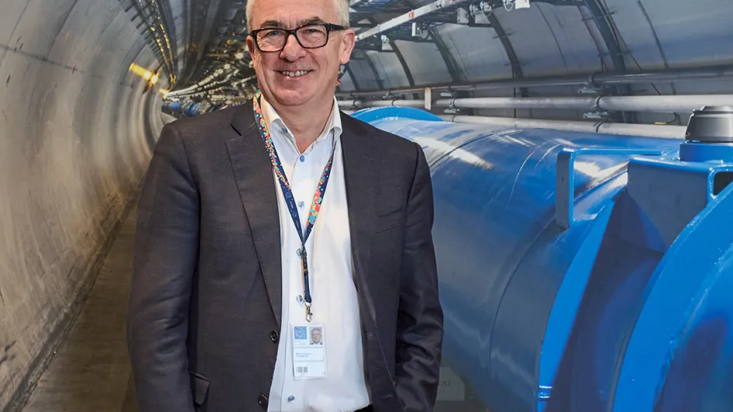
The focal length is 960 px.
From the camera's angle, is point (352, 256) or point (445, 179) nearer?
point (352, 256)

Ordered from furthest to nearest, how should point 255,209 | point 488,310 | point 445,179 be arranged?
point 445,179 → point 488,310 → point 255,209

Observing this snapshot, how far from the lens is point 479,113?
1389 cm

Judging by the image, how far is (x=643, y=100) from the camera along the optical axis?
8.64 m

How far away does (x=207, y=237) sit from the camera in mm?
1836

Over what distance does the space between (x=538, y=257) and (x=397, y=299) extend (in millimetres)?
964

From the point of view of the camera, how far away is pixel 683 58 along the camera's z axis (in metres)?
8.99

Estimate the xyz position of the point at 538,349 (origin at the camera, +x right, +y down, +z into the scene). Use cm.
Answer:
(46, 39, 266)

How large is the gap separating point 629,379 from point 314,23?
38.9 inches

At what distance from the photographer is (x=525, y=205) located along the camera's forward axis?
3.23 m

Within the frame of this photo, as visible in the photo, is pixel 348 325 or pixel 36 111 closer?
pixel 348 325

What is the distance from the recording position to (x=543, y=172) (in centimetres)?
326

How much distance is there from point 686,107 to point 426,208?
251 inches

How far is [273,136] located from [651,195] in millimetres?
896

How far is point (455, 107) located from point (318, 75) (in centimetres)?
1259

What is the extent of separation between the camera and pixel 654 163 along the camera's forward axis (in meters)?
2.23

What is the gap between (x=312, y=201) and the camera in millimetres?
1929

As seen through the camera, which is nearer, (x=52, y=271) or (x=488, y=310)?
(x=488, y=310)

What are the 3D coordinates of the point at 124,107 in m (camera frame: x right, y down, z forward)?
(-3.77, -1.54, 14.83)

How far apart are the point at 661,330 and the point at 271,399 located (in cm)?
83

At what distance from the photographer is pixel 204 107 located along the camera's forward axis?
34041 mm

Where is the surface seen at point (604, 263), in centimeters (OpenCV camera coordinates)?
(61, 15, 255)

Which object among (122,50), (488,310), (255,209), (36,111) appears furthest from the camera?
(122,50)
